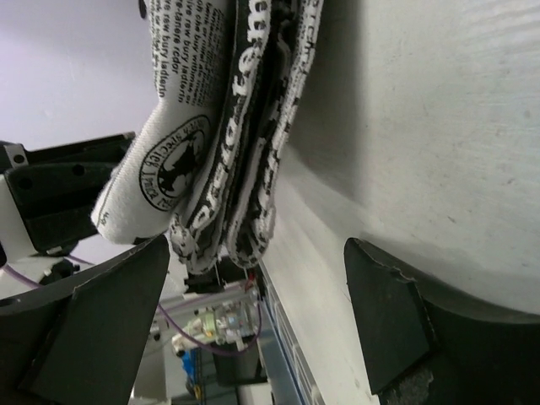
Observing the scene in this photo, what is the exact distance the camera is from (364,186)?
0.437 ft

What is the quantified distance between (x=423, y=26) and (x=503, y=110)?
3.2 centimetres

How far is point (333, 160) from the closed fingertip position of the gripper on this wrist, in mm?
55

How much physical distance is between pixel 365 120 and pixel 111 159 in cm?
20.5

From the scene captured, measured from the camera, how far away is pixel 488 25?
0.066 m

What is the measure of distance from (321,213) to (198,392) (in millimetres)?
3031

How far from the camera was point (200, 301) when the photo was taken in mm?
1067

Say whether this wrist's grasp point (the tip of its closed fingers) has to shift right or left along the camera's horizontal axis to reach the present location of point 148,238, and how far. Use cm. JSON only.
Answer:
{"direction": "left", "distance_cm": 4.5}

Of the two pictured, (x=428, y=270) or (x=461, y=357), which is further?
(x=428, y=270)

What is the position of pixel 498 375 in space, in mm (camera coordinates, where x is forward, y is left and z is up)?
(56, -39, -29)

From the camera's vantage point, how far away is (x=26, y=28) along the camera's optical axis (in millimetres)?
738

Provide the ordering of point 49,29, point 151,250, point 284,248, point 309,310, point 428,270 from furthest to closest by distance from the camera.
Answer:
point 49,29
point 284,248
point 309,310
point 151,250
point 428,270

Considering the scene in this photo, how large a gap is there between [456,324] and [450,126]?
4.7 cm

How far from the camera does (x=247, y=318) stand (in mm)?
1103

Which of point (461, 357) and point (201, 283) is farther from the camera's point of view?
point (201, 283)

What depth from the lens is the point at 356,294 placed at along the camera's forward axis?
13.3 cm

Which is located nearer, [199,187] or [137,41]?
[199,187]

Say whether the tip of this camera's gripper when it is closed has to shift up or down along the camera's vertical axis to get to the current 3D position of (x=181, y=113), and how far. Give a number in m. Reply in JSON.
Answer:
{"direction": "up", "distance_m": 0.051}

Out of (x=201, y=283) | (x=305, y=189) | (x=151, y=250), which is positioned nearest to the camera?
(x=151, y=250)

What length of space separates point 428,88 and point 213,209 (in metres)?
0.081

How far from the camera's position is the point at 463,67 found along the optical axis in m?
0.073

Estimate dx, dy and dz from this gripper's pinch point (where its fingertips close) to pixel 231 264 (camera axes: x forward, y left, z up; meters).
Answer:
(0.533, 0.074, -0.101)

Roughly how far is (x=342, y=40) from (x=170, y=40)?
64 millimetres

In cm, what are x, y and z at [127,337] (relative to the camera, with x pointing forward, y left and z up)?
(10.7, 4.7, -4.3)

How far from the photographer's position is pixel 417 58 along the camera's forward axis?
0.088 meters

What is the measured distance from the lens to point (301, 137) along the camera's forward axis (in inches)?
7.88

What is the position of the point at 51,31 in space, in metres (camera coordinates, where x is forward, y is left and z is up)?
(0.750, 0.501, 0.404)
